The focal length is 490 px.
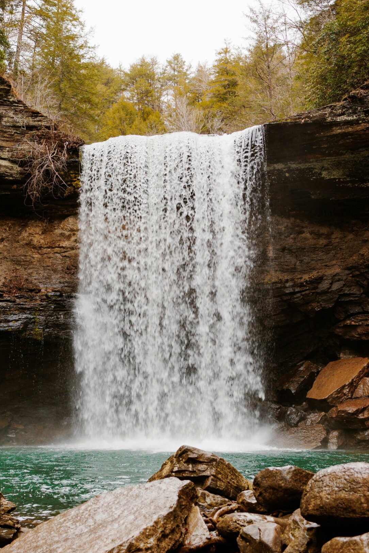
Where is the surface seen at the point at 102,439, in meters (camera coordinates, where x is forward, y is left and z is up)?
(14.31, 2.48, -4.92)

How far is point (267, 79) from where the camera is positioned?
28.5 m

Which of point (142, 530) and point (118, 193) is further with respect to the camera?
point (118, 193)

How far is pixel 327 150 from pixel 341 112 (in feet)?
3.72

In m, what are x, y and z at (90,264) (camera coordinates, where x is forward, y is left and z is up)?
(16.27, 3.16, 0.37)

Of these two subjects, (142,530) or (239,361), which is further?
(239,361)

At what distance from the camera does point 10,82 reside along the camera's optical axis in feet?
60.6

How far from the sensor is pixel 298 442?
13.8m

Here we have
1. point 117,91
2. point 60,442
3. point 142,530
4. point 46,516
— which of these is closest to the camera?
point 142,530

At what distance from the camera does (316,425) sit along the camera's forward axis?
46.3ft

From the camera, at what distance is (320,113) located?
563 inches

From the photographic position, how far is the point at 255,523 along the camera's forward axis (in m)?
3.92

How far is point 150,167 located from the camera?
16.2 metres

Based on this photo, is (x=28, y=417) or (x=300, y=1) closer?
(x=28, y=417)

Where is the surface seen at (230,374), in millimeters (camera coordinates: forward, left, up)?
(15136, -1438, -3062)

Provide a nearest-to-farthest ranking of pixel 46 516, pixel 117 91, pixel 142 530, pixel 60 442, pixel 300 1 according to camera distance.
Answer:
pixel 142 530
pixel 46 516
pixel 60 442
pixel 300 1
pixel 117 91

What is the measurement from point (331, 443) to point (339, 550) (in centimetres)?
1115

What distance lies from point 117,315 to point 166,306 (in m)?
1.59

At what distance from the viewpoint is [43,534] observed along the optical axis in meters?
3.97

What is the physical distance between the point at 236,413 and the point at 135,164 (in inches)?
342

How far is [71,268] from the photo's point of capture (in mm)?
16551

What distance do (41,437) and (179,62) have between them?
3109cm

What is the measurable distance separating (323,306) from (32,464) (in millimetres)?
10108
